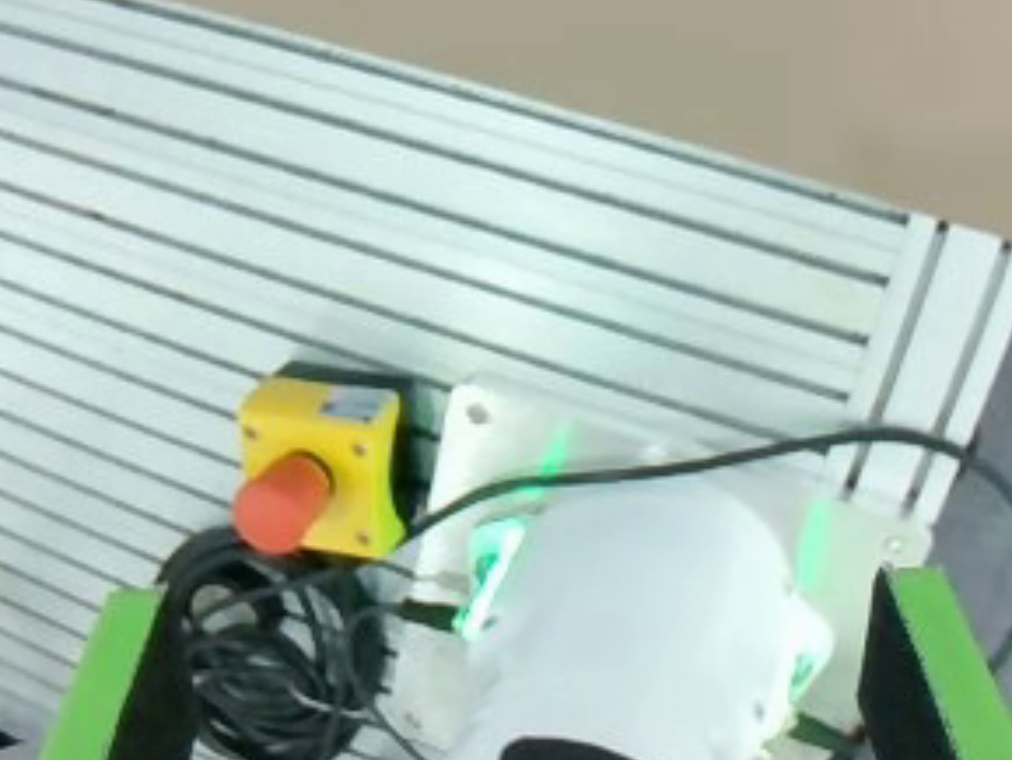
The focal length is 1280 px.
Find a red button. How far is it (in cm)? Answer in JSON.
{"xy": [285, 499], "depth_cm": 56.6}
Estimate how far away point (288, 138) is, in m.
0.609
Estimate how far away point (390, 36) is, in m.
0.429
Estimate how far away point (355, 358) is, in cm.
64.2
